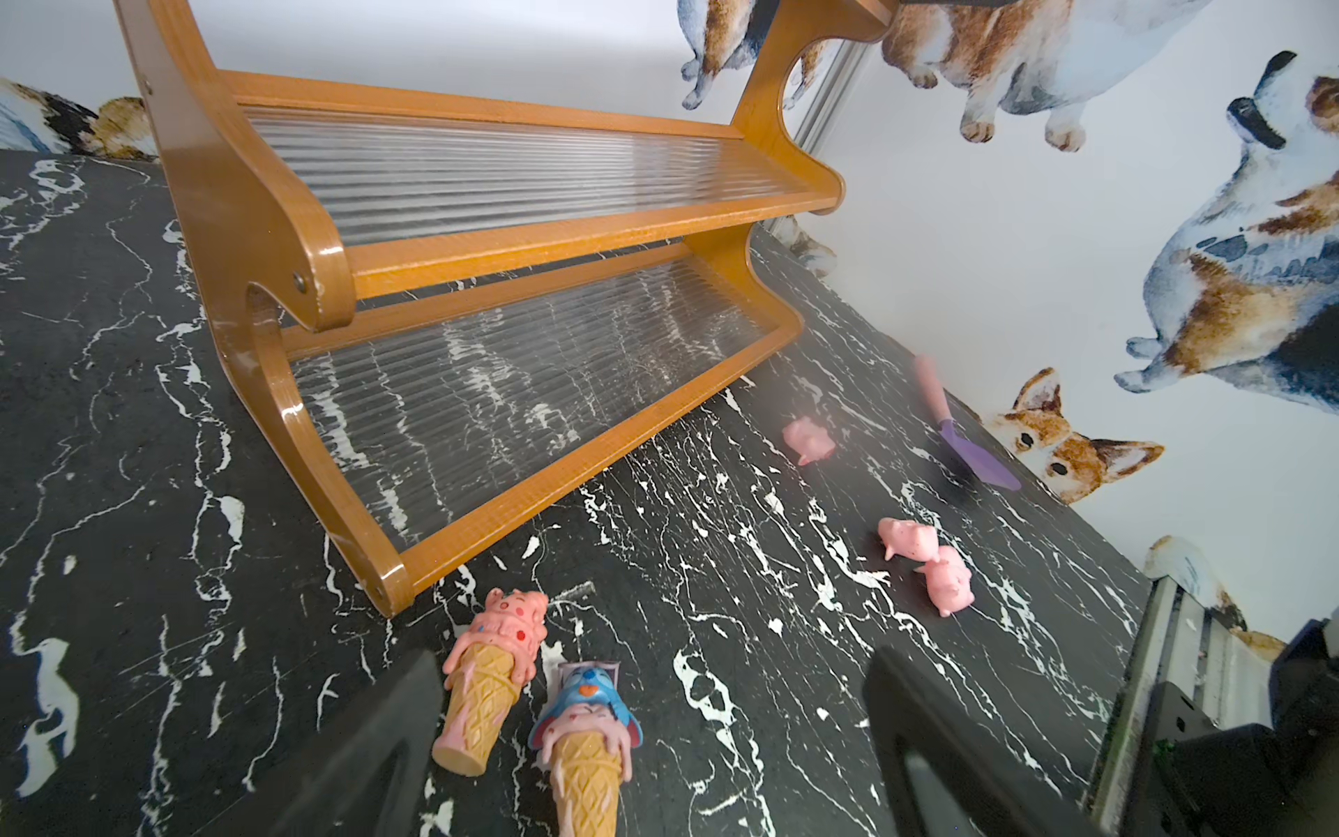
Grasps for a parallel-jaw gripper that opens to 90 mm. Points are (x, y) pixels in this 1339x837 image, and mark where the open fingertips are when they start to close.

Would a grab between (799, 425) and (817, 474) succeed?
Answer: Yes

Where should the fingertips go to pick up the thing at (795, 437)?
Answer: [[769, 426], [834, 466]]

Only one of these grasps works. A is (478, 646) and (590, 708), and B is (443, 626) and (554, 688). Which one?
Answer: B

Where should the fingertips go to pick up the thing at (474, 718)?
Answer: [[428, 656], [548, 695]]

